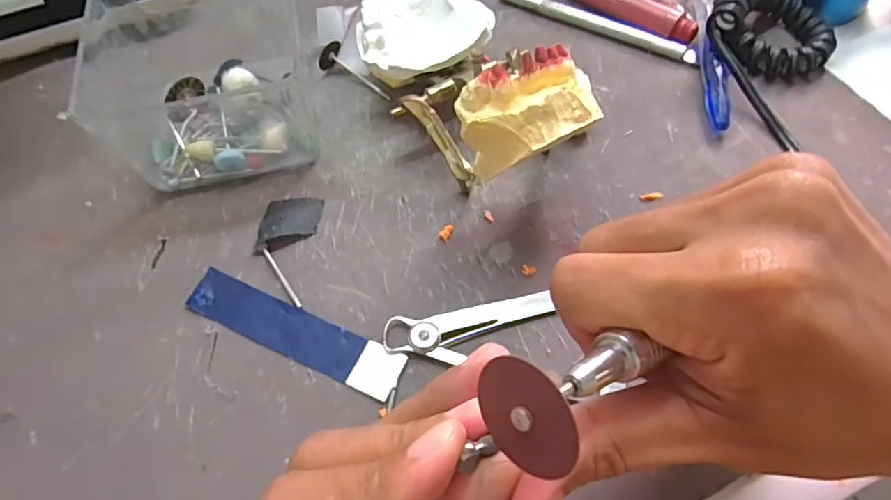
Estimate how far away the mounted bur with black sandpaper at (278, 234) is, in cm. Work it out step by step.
Edge pixels: (319, 198), (296, 307)
True size: about 5.2 cm
Size in the image = sqrt((319 - 296)^2 + (307 - 198)^2) = 111 px
Focal length: about 560 px
Distance = focal length * true size / size in the image = 560 * 5.2 / 111 = 26.2 cm
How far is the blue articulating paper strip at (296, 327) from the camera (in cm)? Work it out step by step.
Edge pixels: (196, 285), (397, 380)
True size: about 9.6 cm
Size in the image = sqrt((397 - 196)^2 + (380 - 285)^2) = 222 px
Distance = focal length * true size / size in the image = 560 * 9.6 / 222 = 24.2 cm
